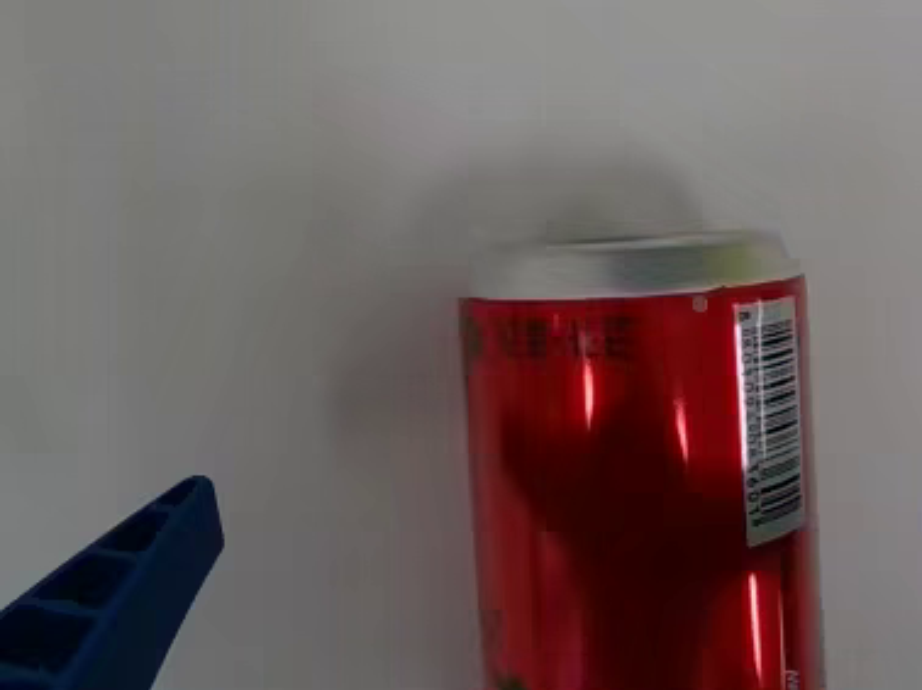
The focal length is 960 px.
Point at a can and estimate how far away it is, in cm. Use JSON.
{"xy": [647, 610], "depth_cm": 12.6}
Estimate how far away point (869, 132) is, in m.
0.19
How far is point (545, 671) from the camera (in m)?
0.13
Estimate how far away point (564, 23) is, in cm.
17.4
